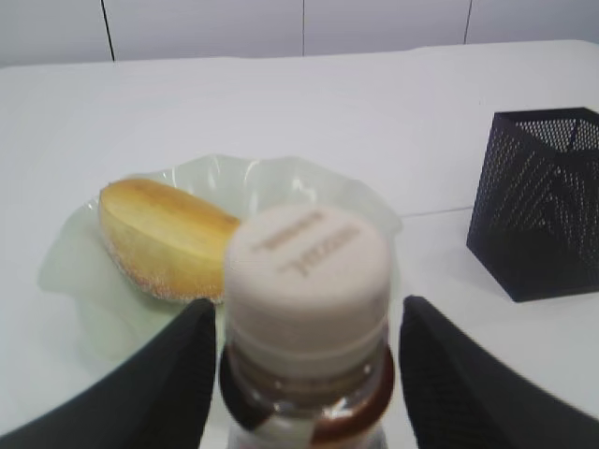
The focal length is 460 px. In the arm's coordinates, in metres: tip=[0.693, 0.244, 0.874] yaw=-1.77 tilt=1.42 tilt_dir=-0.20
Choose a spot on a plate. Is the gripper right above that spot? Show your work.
Plate: at (122, 317)
Going straight down, the gripper lands at: (307, 331)
Gap right in the image ≈ -0.109 m
Gap up in the image ≈ 0.124 m
Image right, in the arm's axes = (cos(yaw), sin(yaw)) = (cos(-1.77), sin(-1.77)) = (-0.198, -0.980)
Image up, in the arm's axes = (-sin(yaw), cos(yaw)) = (0.980, -0.198)
Move = gap right * image right + gap up * image up = -0.109 * (-0.198, -0.980) + 0.124 * (0.980, -0.198) = (0.143, 0.082) m
Goal = tip + move = (0.693, 0.244) + (0.143, 0.082) = (0.836, 0.326) m
Distance to move = sqrt(0.143^2 + 0.082^2) = 0.165 m
Lined up (within 0.02 m)? 0.165 >= 0.02, so no
